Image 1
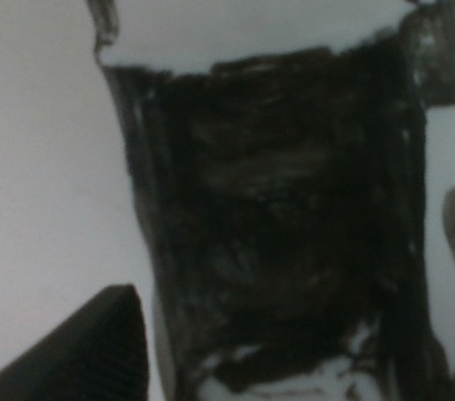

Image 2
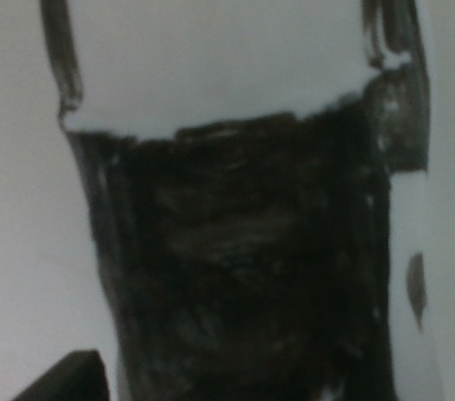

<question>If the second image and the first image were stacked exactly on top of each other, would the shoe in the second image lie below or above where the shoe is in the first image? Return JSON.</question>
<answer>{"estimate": "below"}</answer>
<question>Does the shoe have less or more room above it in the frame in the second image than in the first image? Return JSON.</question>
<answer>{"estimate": "more"}</answer>
